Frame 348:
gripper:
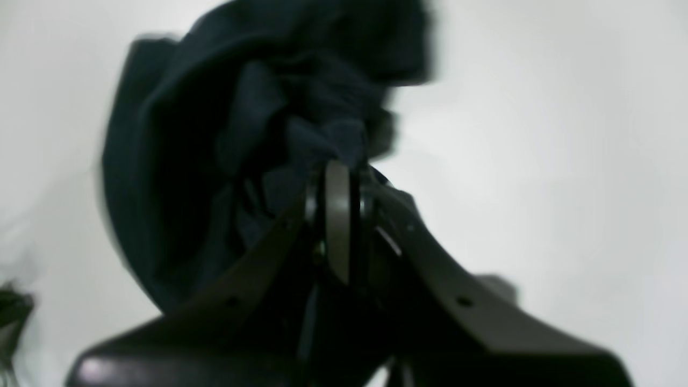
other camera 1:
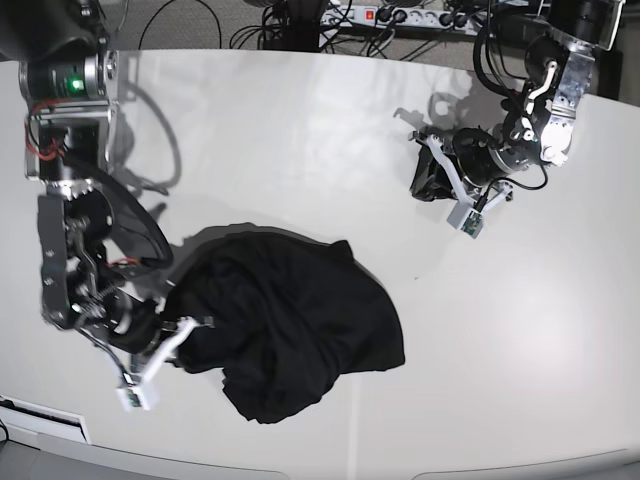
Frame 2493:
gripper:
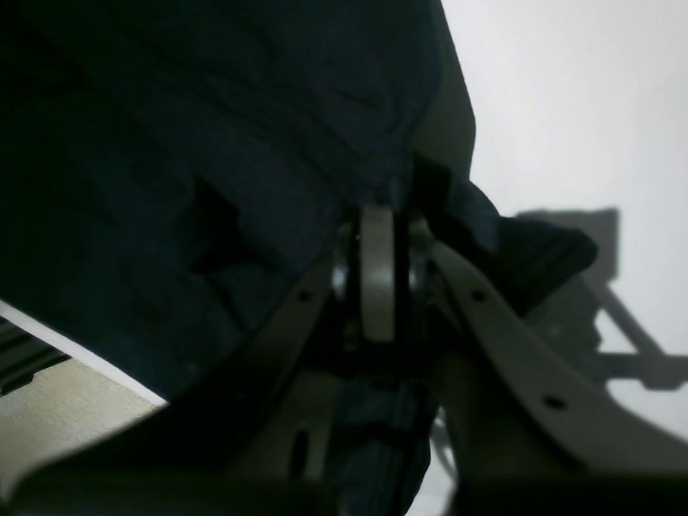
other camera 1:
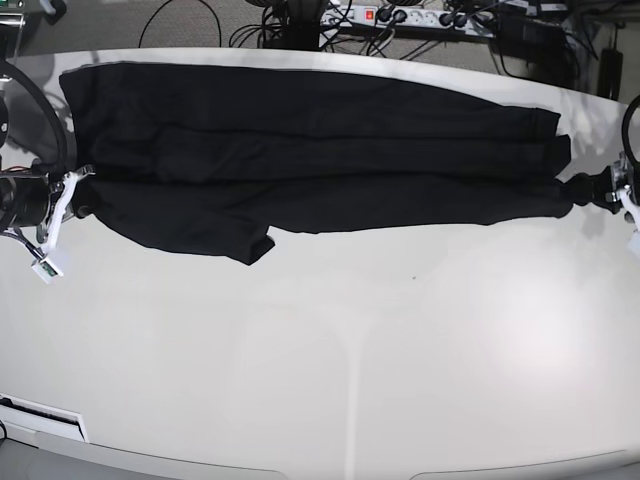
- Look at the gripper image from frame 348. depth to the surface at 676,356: 20 cm
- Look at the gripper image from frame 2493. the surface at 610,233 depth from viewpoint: 17 cm
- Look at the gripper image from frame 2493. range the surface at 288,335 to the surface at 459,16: 16 cm
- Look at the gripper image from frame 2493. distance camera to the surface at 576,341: 19 cm
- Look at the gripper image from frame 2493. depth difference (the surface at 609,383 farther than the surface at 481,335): 12 cm
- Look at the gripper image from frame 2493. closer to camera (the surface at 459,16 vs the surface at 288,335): The surface at 288,335
